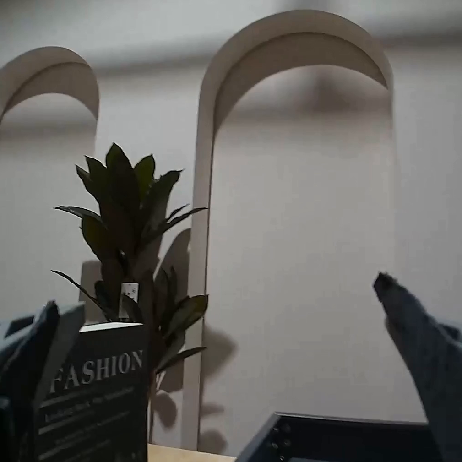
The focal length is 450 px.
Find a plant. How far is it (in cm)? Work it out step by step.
Location: (128, 226)
Edge pixels: (81, 179), (200, 319)
Apparent size = √((200 - 81)² + (319 - 179)²) = 184 px
Real size ≈ 67.5 cm
Distance from the camera = focal length × real size / apparent size = 450 × 67.5 / 184 = 165.1 cm
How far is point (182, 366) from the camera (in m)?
1.68
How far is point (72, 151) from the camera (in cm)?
224.2
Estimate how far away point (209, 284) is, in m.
1.91
